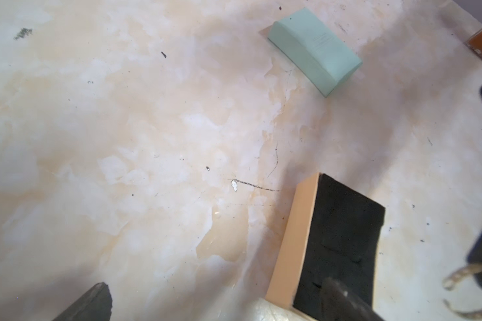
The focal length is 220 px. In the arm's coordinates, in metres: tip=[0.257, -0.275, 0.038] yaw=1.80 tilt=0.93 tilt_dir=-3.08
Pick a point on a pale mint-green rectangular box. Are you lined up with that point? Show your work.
Pale mint-green rectangular box: at (315, 49)
Going straight down, the gripper lands at: (201, 292)
Offset right in the picture ≈ 0.096 m
Offset up in the picture ≈ 0.184 m
Picture right, in the arm's axes = (cos(yaw), sin(yaw)) = (cos(1.80), sin(1.80)) = (-0.227, 0.974)
Picture up, in the arm's axes = (-sin(yaw), cos(yaw)) = (-0.974, -0.227)
Move = offset right × picture right + offset up × picture up = 0.096 × (-0.227, 0.974) + 0.184 × (-0.974, -0.227) = (-0.201, 0.052) m
Goal = tip + move = (0.257, -0.275) + (-0.201, 0.052) = (0.056, -0.223) m
Distance to move = √((-0.201)² + 0.052²) = 0.208 m
Lined up (within 0.02 m)? 0.208 ≥ 0.02, so no
